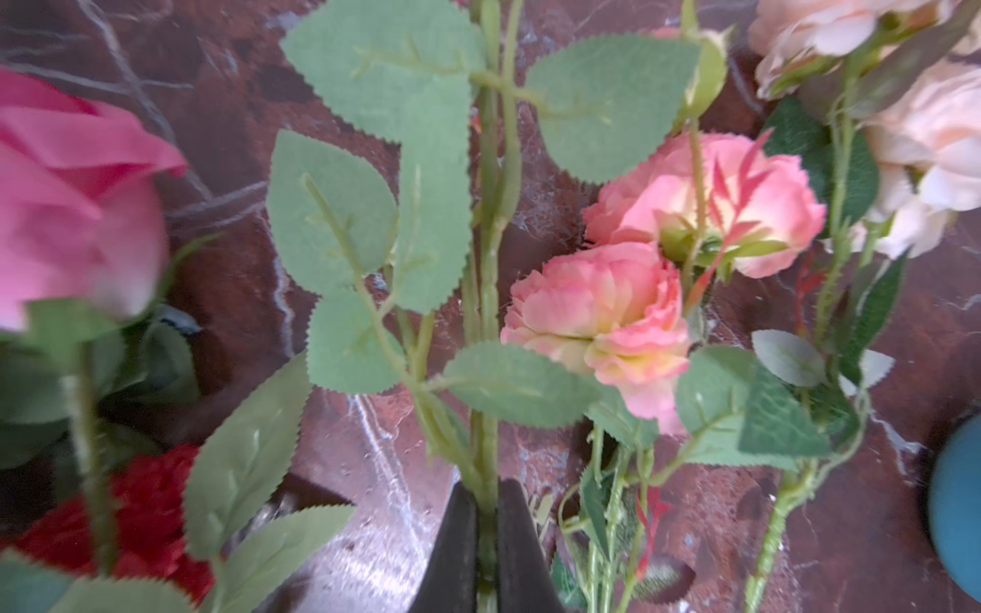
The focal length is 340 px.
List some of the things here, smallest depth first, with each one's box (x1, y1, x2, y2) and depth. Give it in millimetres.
1. pink rose: [583, 134, 826, 278]; 111 mm
2. pink rose: [501, 243, 690, 434]; 112 mm
3. red carnation flower: [14, 445, 214, 603]; 112 mm
4. pink rose: [749, 0, 935, 98]; 137 mm

